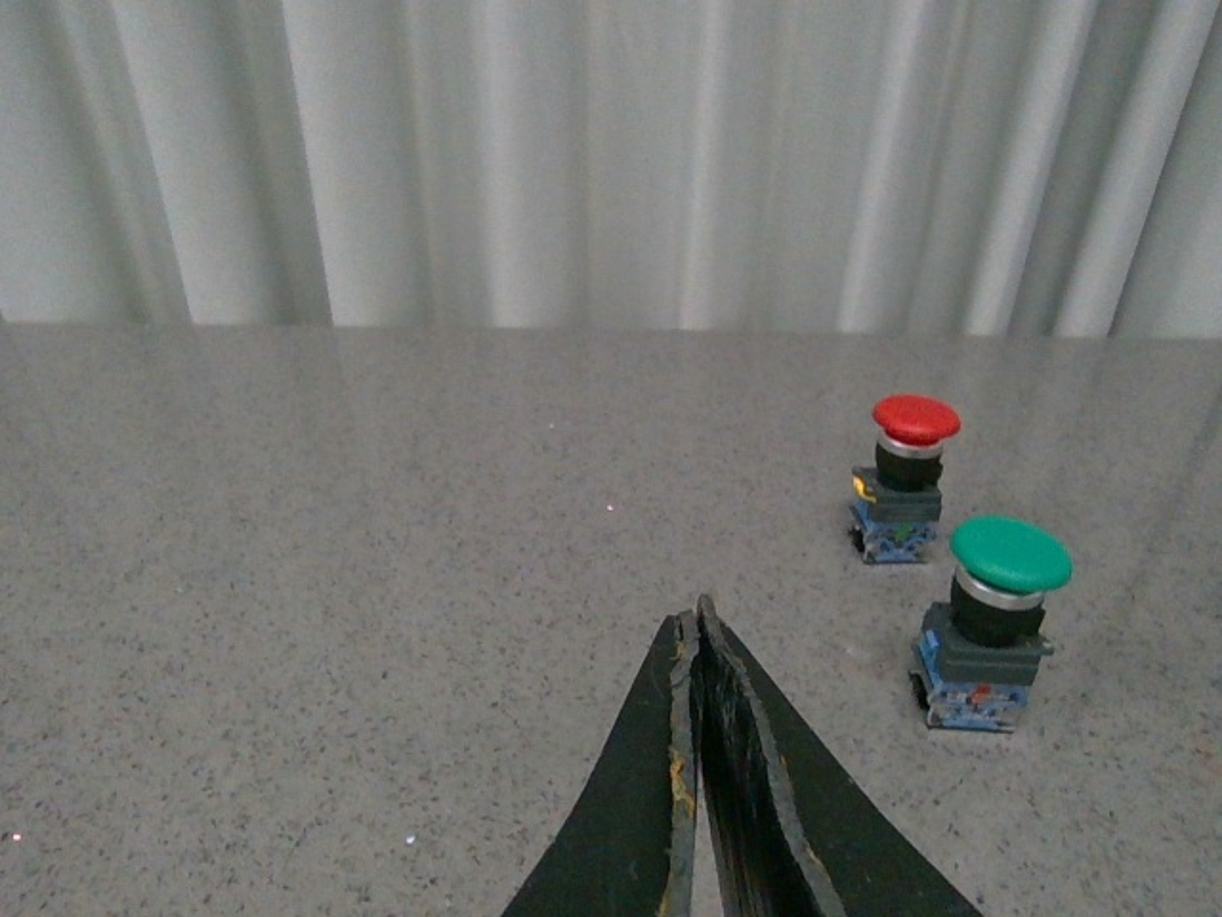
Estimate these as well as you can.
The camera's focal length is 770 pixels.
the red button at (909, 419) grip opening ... 3.5 centimetres
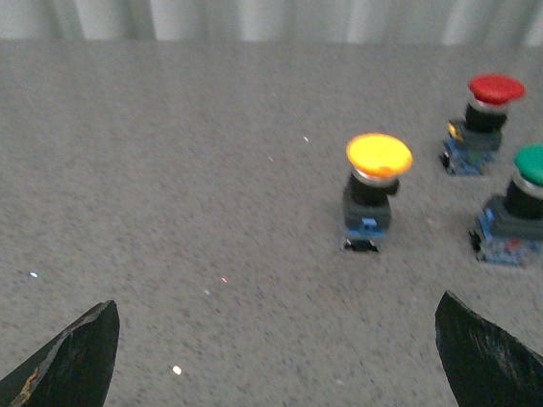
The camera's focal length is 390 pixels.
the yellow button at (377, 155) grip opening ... 3.8 centimetres
